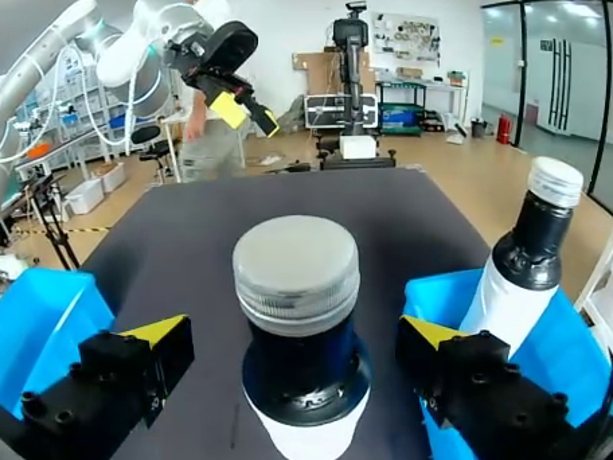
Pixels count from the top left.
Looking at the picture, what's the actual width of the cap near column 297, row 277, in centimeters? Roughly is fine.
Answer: about 4 centimeters
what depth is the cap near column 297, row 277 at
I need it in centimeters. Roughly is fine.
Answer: about 8 centimeters
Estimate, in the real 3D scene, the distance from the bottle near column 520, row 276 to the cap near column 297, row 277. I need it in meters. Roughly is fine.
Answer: about 0.16 meters
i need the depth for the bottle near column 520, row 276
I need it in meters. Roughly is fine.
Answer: about 0.15 meters
